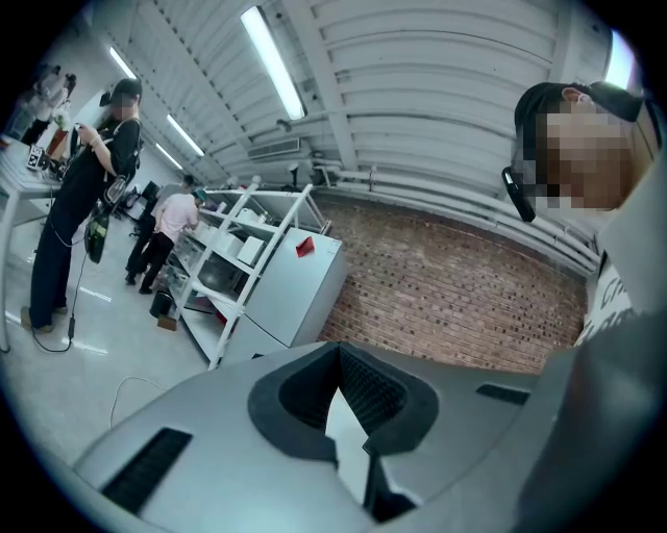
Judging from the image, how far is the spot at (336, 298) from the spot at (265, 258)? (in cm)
76.4 cm
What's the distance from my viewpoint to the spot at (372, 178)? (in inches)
64.5 in
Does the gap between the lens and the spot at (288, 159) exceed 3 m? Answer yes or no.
No
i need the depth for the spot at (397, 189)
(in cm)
164.6 cm
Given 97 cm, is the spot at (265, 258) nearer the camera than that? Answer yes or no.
No
